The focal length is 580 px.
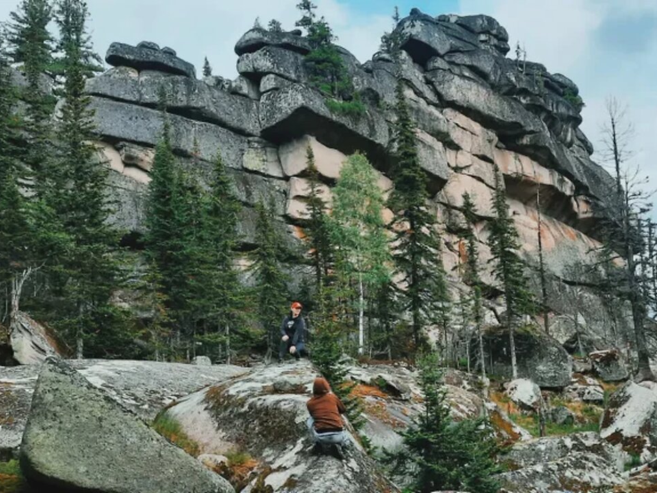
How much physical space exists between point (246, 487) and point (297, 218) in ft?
153

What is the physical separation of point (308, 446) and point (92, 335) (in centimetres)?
1984

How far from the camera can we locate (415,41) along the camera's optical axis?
6975 cm

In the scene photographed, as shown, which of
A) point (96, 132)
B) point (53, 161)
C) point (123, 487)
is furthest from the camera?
point (96, 132)

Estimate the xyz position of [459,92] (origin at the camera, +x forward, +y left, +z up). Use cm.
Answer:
(6669, -1509, 1775)

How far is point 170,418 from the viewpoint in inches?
399

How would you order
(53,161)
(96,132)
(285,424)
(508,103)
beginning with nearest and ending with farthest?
(285,424)
(53,161)
(96,132)
(508,103)

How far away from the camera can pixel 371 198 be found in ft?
121

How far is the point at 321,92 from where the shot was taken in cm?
5766

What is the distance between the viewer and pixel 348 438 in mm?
7742

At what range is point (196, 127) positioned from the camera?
55501 mm

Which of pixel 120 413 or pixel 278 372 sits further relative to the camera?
pixel 278 372

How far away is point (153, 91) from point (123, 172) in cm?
953

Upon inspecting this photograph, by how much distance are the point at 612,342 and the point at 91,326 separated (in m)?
49.7

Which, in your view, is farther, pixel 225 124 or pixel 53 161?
pixel 225 124

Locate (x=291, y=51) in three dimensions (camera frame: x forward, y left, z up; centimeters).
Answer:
(6356, 396, 2126)

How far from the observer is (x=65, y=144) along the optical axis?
44.1 meters

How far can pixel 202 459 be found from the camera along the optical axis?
8.16 meters

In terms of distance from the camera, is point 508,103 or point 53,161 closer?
point 53,161

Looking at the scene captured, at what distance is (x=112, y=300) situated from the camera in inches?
1460

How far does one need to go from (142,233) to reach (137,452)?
41.8 metres

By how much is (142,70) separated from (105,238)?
3571 centimetres

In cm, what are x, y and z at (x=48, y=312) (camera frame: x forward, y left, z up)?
(2809, 1332, -314)
